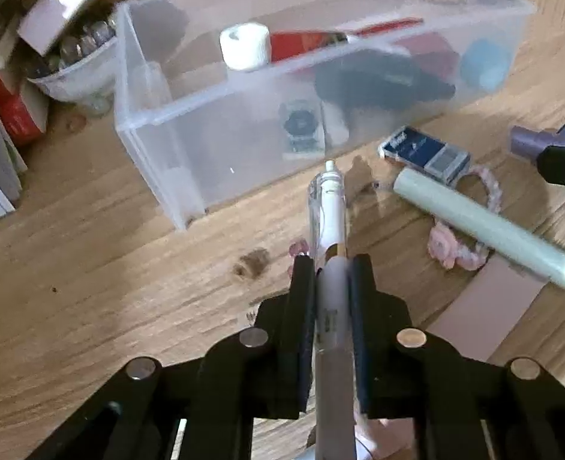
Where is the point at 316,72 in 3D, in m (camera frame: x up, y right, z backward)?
(0.070, 0.015, -0.155)

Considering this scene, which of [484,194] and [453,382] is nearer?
[453,382]

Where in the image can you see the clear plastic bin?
(153, 121)

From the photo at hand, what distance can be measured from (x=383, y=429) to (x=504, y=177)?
15.6 centimetres

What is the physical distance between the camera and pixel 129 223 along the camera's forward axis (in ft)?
0.688

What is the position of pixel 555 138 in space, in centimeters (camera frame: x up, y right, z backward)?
(4.1, 13.2, -13.9)

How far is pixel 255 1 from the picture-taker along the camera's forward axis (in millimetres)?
258

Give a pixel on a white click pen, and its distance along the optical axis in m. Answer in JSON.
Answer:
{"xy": [327, 326], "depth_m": 0.108}

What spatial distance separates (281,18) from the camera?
0.280m

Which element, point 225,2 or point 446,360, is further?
point 225,2

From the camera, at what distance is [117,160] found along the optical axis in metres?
0.242

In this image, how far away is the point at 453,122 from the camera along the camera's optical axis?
218 millimetres

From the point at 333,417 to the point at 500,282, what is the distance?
0.111 m

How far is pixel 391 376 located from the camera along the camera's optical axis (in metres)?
0.072

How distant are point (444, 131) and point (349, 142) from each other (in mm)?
66

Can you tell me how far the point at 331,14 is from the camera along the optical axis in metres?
0.292

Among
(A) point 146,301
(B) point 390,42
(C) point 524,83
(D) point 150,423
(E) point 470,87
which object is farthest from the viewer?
(C) point 524,83

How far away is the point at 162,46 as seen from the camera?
259mm

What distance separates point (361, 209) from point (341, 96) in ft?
0.198
